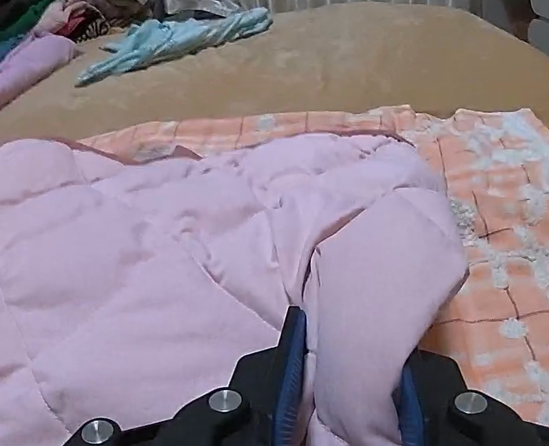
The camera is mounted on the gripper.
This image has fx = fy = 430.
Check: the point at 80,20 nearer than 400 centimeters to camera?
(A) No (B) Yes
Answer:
(B) Yes
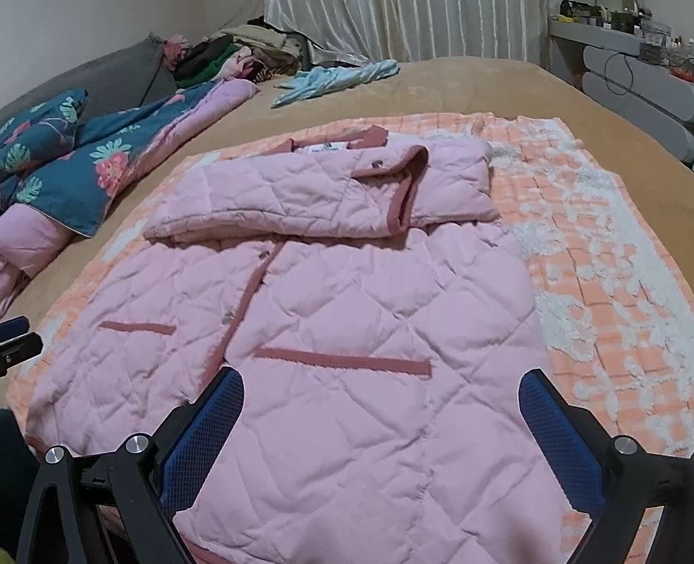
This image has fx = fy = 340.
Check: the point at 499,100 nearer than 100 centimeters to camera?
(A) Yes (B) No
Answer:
(A) Yes
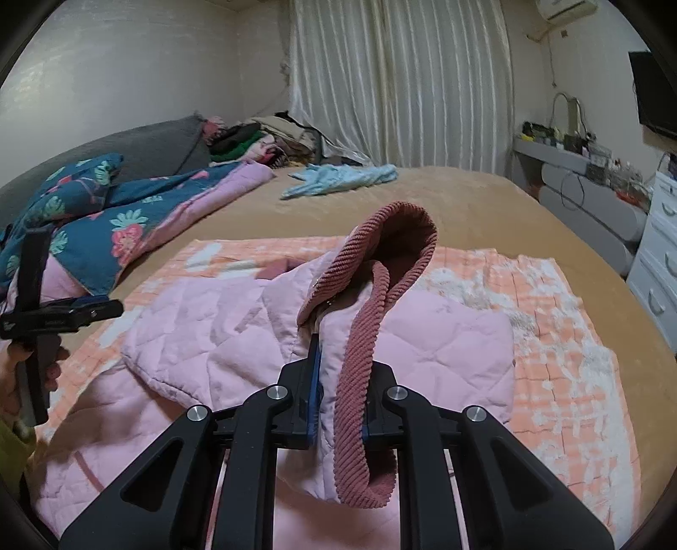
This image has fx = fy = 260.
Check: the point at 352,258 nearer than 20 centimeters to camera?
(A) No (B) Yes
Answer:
(B) Yes
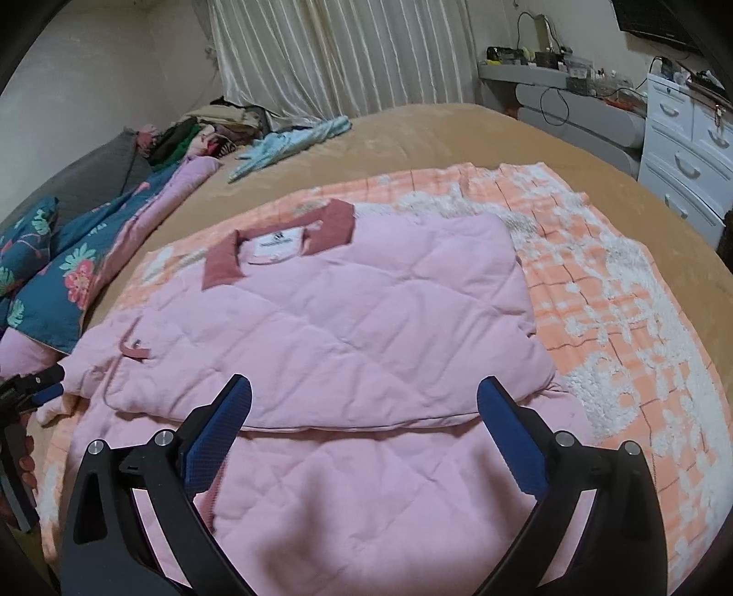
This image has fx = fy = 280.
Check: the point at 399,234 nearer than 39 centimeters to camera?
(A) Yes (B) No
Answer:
(A) Yes
